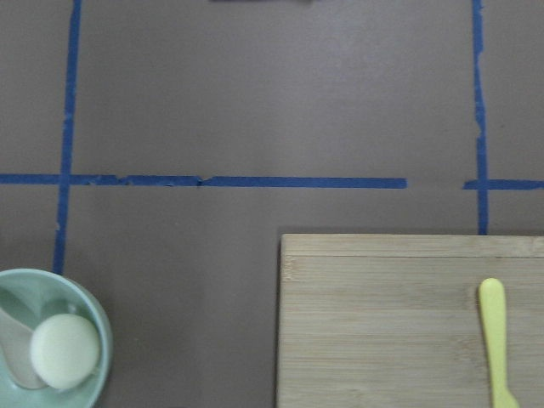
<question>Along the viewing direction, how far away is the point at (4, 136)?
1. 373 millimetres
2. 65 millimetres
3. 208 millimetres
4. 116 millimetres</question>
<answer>1.</answer>
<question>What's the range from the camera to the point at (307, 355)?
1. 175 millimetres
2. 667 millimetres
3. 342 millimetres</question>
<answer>3.</answer>
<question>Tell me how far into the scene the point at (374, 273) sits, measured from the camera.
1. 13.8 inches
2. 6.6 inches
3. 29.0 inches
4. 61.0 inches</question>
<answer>1.</answer>
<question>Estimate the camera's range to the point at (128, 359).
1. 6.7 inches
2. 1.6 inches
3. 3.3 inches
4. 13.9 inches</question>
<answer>4.</answer>
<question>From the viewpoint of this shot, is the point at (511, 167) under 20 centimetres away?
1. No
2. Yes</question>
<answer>1.</answer>
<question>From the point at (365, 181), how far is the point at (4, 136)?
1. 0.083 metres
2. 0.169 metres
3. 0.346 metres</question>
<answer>3.</answer>
